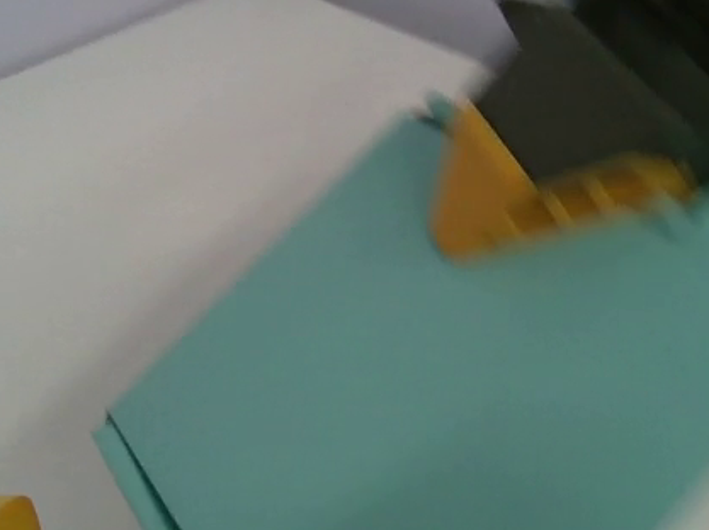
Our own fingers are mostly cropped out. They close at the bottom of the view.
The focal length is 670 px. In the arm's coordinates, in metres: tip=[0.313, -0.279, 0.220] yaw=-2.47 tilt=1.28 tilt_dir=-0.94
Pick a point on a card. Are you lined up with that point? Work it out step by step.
Card: at (473, 437)
Going straight down, the gripper lands: below the picture
Offset right in the picture ≈ 0.031 m
Offset up in the picture ≈ 0.053 m
Picture right, in the arm's axes = (cos(yaw), sin(yaw)) = (cos(-2.47), sin(-2.47)) = (-0.783, -0.622)
Picture up, in the arm's axes = (-sin(yaw), cos(yaw)) = (0.622, -0.783)
Move = offset right * picture right + offset up * picture up = 0.031 * (-0.783, -0.622) + 0.053 * (0.622, -0.783) = (0.009, -0.061) m
New position = tip + move = (0.313, -0.279) + (0.009, -0.061) = (0.322, -0.340) m
Length of the move = sqrt(0.009^2 + (-0.061)^2) = 0.062 m
Lined up (within 0.02 m)? 0.062 >= 0.02, so no
